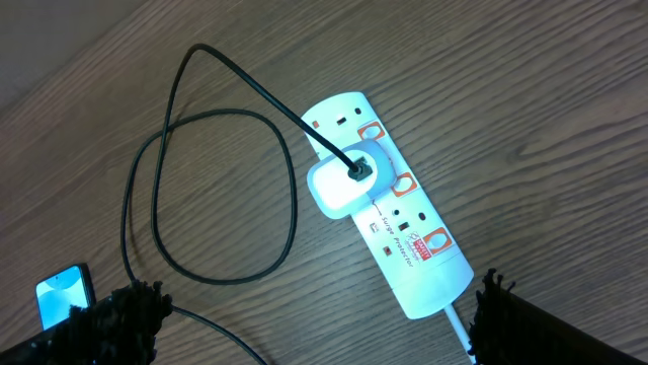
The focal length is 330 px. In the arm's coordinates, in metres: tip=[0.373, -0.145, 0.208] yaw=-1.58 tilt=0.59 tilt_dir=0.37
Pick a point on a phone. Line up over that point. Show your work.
Phone: pixel (64, 290)
Spot straight below the gripper: (376, 247)
Offset right in the image: about -0.365 m
Offset up in the image: about -0.062 m
Image right, in the arm's axes = (cos(yaw), sin(yaw)) = (cos(-1.58), sin(-1.58)) = (-0.009, -1.000)
Image up, in the arm's axes = (-sin(yaw), cos(yaw)) = (1.000, -0.009)
Move = offset right * image right + offset up * image up = -0.365 * (-0.009, -1.000) + (-0.062) * (1.000, -0.009) = (-0.059, 0.366) m
Goal = tip + move = (0.373, -0.145) + (-0.059, 0.366) = (0.314, 0.221) m
Length of the move = sqrt((-0.059)^2 + 0.366^2) = 0.371 m
Lined up to begin with (within 0.02 m)? 0.371 >= 0.02, so no
